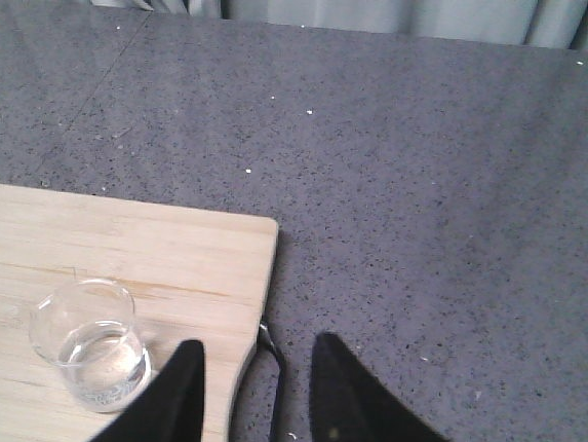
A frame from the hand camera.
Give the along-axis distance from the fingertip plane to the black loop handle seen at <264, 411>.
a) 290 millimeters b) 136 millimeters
b
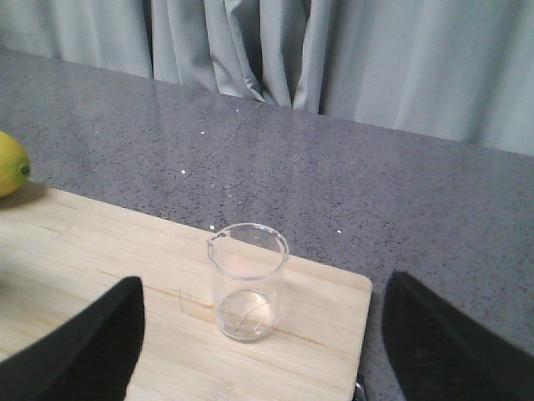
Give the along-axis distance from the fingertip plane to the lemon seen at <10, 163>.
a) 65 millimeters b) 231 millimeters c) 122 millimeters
b
